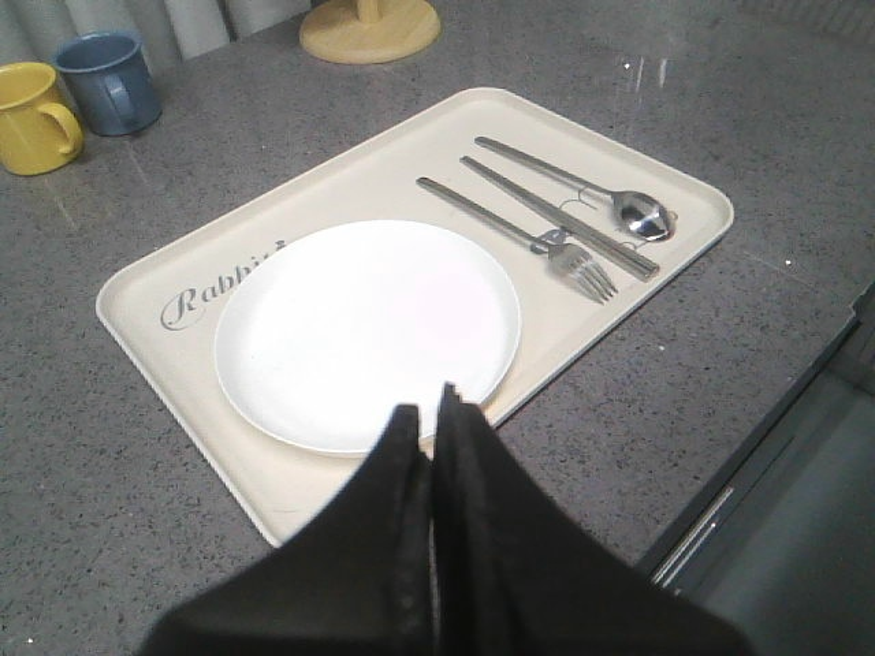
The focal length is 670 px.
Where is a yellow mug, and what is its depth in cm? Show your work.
Position in the image: (41, 133)
Endpoints: (41, 63), (41, 172)
Size in pixels = 172 - 63 = 109 px
Physical size ≈ 9.0 cm
Depth = focal length * physical size / size in pixels = 670 * 9.0 / 109 = 55.3 cm
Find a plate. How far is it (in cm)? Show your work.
Position in the image: (365, 315)
Endpoints: (217, 374), (515, 297)
Size in pixels = sqrt((515 - 217)^2 + (374 - 297)^2) = 308 px
Physical size ≈ 18.0 cm
Depth = focal length * physical size / size in pixels = 670 * 18.0 / 308 = 39.2 cm
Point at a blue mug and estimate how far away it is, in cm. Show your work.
Position in the image: (101, 64)
Endpoints: (91, 33), (121, 134)
Size in pixels = sqrt((121 - 91)^2 + (134 - 33)^2) = 105 px
Physical size ≈ 9.2 cm
Depth = focal length * physical size / size in pixels = 670 * 9.2 / 105 = 58.7 cm
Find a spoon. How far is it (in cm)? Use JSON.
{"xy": [639, 212], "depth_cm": 47.7}
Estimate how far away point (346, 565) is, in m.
0.068
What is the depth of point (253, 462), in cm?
36.1
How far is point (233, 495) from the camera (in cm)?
33.6
